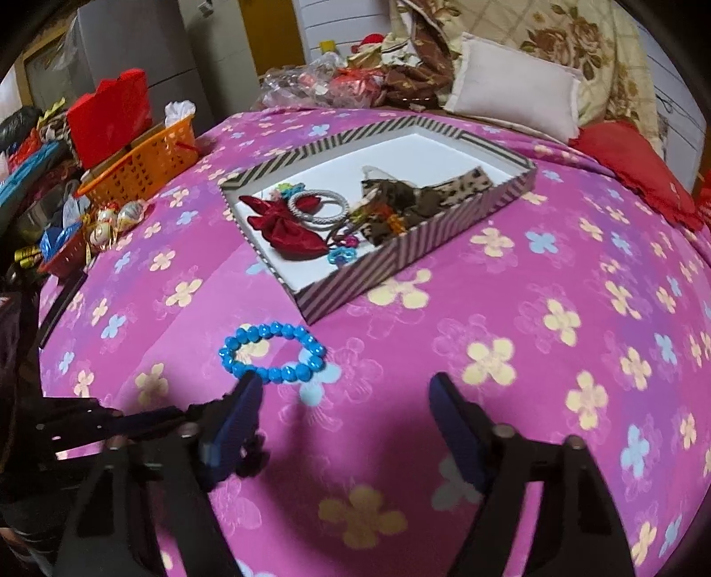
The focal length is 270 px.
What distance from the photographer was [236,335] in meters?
0.18

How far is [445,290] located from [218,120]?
74.64 inches

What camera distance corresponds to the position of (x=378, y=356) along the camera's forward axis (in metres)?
0.17

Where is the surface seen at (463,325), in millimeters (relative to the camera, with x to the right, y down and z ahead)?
(81, 14, 171)

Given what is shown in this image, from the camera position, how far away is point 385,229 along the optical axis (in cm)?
20.7

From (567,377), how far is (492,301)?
81 mm

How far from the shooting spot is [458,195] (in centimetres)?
21.8

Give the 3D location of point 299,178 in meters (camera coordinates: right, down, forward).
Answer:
(-0.056, -0.163, 0.322)

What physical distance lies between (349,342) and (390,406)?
0.05 meters

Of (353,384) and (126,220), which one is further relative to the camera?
(126,220)

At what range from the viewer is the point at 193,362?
18.2 cm

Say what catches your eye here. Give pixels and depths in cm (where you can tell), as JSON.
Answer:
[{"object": "striped tray", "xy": [400, 262], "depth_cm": 19.9}, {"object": "white pillow", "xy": [516, 84]}, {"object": "red box", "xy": [111, 116]}, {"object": "orange basket", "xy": [142, 164], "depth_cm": 39.3}, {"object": "red bow", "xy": [285, 222], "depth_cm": 22.6}]

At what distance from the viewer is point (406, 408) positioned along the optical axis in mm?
144

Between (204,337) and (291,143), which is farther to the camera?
(291,143)

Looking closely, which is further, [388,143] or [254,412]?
[388,143]

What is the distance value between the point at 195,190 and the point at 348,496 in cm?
43.8

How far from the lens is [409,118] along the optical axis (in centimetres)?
35.6

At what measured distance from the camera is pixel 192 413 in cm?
14.9
